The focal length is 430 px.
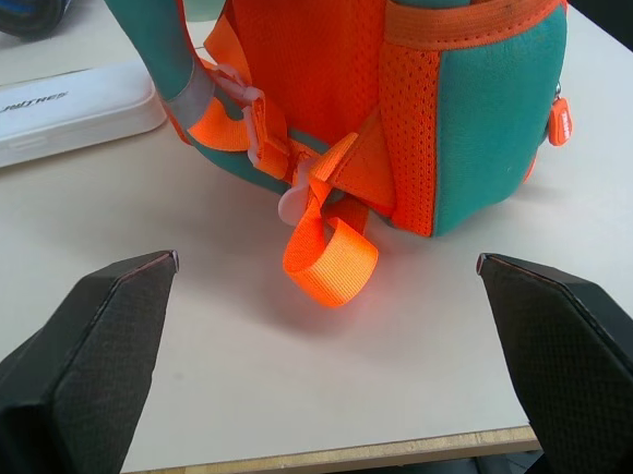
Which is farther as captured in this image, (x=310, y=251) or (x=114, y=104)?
(x=114, y=104)

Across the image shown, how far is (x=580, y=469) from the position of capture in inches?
2.63

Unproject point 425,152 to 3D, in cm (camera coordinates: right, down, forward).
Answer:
(4.4, -3.5, 17.7)

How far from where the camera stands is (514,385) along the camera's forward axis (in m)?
0.087

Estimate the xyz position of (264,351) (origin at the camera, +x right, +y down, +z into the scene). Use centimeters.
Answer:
(-2.2, 4.9, 18.5)

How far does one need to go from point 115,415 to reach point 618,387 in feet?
0.245

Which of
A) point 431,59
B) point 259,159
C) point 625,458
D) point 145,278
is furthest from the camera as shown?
point 259,159

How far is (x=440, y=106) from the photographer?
0.161 m

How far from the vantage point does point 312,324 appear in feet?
0.635

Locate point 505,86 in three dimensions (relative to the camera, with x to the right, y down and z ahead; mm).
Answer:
(69, -55, 157)

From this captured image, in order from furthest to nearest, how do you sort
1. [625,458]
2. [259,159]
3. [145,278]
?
[259,159], [145,278], [625,458]

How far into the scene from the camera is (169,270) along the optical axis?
0.318 ft

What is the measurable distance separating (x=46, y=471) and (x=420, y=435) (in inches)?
5.14

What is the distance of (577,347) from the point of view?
6.8 centimetres

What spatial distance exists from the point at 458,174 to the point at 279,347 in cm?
10.6

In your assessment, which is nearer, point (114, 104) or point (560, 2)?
point (560, 2)

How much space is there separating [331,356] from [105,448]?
0.125 m

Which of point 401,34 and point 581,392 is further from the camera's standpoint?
point 401,34

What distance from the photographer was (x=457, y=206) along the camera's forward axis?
0.648 ft

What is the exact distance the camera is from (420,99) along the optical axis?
16.1 cm

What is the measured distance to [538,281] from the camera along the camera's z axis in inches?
3.11

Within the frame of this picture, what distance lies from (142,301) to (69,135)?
0.878 ft

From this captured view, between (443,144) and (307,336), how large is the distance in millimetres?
99
